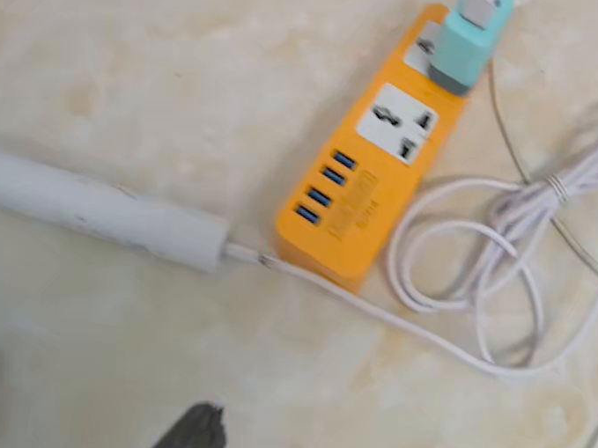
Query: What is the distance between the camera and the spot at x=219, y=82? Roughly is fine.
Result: Around 0.35m
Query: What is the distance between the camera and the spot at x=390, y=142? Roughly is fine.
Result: Around 0.30m
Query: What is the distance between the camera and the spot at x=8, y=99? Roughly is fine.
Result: Around 0.35m
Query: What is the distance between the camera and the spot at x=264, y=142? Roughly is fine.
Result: Around 0.34m
